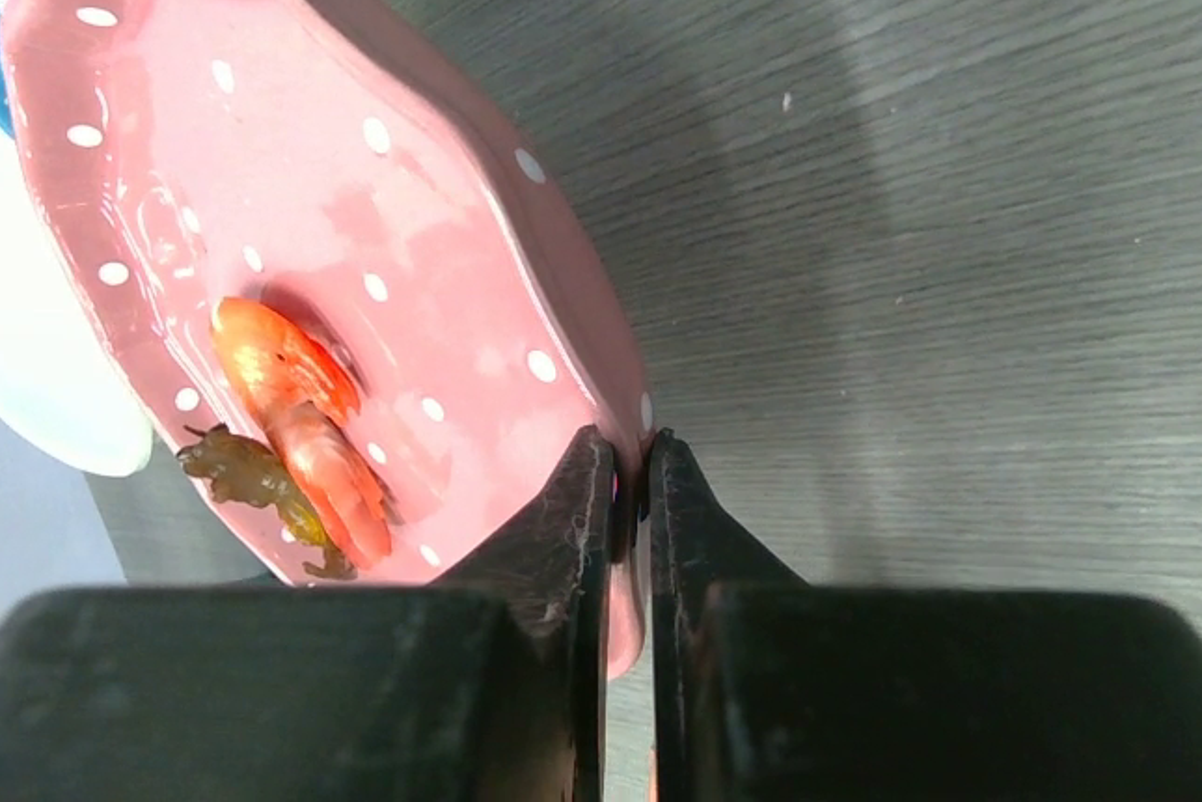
The shrimp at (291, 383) gets reached by a sideways scan starting at the image centre if the scan goes which way, right or left? Left.
Which side of the shrimp would you tap to send it away from the middle of the picture, left or right? Right.
